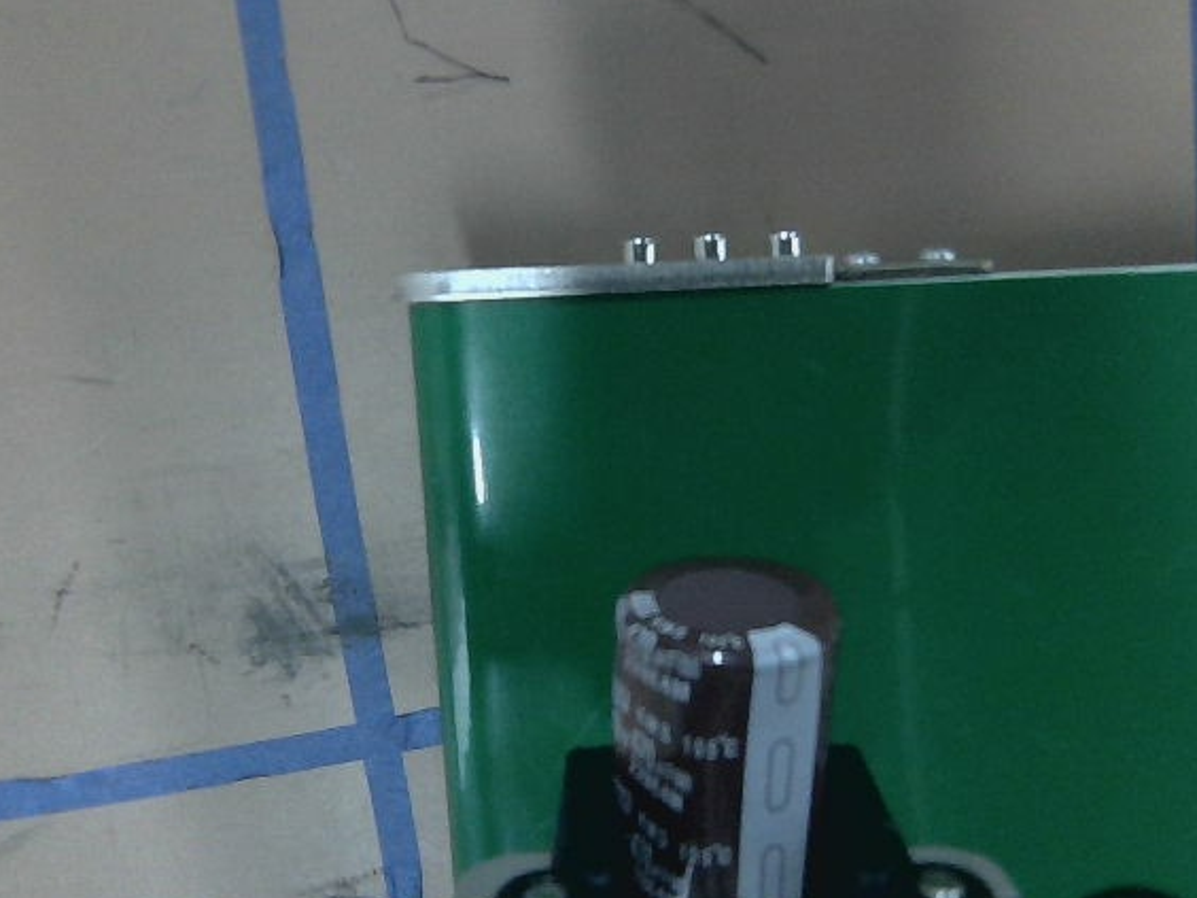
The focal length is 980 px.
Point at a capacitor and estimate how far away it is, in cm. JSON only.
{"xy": [724, 659], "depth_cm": 12.7}
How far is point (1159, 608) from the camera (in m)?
0.21
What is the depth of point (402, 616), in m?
0.26
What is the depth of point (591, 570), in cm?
19.1
